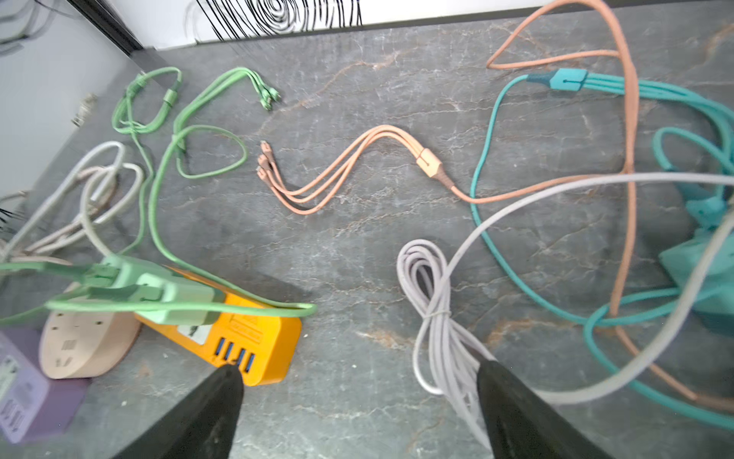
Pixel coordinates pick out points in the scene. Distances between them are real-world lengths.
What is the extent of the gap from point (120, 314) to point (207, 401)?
26.3cm

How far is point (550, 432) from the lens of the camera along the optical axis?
0.061 metres

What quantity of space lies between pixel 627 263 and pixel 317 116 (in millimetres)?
295

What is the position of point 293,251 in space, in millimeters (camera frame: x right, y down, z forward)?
(-62, 21, 245)

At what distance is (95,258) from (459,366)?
44.5 centimetres

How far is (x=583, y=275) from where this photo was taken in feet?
0.552

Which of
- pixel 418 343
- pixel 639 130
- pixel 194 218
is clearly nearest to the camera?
pixel 418 343

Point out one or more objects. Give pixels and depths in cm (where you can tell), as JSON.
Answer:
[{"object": "round beige socket", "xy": [87, 345], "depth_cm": 24.2}, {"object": "teal charger", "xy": [686, 259]}, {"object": "purple strip", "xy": [24, 393]}, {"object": "lilac cable coil", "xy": [431, 286]}, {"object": "orange power strip", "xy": [260, 337], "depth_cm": 19.0}]

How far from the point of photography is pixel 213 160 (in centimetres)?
33.4

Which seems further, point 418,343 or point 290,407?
point 290,407

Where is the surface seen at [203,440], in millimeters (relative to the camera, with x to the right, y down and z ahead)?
(-43, 56, 72)

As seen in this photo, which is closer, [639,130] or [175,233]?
[639,130]

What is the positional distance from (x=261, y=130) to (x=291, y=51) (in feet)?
0.439

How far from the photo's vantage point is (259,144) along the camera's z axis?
1.038 feet

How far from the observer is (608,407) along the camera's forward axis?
5.65 inches

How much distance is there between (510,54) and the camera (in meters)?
0.250

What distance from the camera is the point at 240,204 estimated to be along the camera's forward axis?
290 millimetres

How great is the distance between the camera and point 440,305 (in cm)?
16.7
